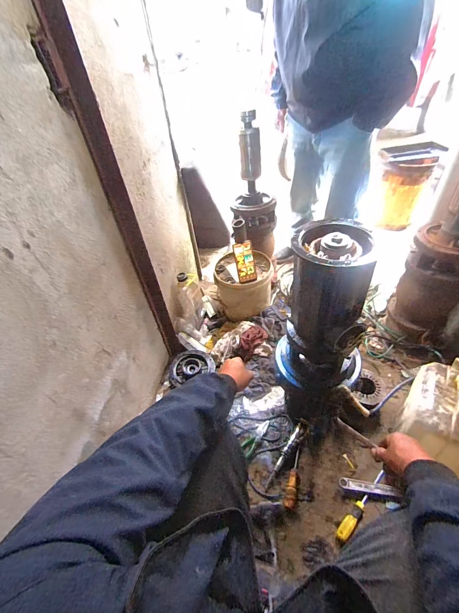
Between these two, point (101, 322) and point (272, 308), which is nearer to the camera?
point (101, 322)

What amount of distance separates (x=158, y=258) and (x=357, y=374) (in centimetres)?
77.9

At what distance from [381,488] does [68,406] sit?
86.5 cm

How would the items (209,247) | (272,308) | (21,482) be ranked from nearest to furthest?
(21,482) < (272,308) < (209,247)

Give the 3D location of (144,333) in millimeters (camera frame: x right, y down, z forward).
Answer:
(-294, 92, 982)

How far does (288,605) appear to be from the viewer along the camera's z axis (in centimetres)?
31.2

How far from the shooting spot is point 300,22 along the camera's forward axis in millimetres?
853

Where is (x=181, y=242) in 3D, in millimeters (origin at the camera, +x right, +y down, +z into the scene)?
(-216, -287, 1271)

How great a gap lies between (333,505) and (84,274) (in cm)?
91.0

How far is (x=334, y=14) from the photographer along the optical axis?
799 millimetres

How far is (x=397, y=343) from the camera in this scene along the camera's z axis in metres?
1.146

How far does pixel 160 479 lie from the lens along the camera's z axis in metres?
0.363

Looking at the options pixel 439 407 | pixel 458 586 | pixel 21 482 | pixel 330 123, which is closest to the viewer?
pixel 458 586

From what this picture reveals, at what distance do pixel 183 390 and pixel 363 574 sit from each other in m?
0.416

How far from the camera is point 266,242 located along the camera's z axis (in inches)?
53.32

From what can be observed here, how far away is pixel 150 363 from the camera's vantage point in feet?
3.529

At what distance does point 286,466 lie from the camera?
885 millimetres

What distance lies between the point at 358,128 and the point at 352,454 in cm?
107.1

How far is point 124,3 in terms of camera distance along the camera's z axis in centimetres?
76.1

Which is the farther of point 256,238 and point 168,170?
point 256,238

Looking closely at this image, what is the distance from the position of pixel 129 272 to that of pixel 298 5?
3.058 ft

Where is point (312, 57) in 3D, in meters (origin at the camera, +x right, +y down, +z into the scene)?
(0.255, -0.761, 0.871)

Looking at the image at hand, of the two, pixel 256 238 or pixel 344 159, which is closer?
pixel 344 159
